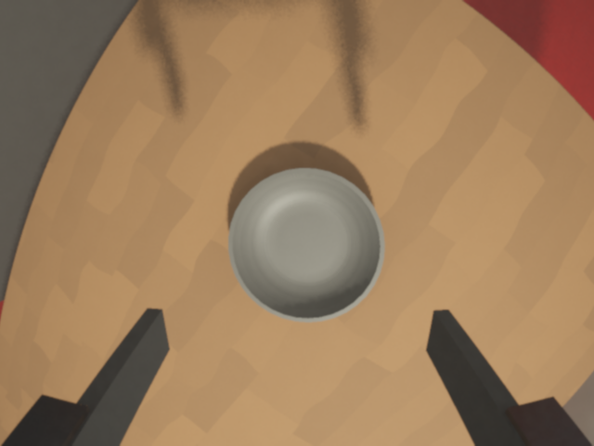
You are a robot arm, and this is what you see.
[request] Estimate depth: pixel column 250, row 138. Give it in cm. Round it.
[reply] 25 centimeters
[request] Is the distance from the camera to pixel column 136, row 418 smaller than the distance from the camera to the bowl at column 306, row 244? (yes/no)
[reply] No
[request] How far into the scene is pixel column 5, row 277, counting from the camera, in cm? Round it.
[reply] 64 centimeters
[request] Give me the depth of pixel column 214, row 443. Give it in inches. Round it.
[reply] 11 inches
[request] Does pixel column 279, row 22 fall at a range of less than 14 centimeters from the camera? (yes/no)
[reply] No
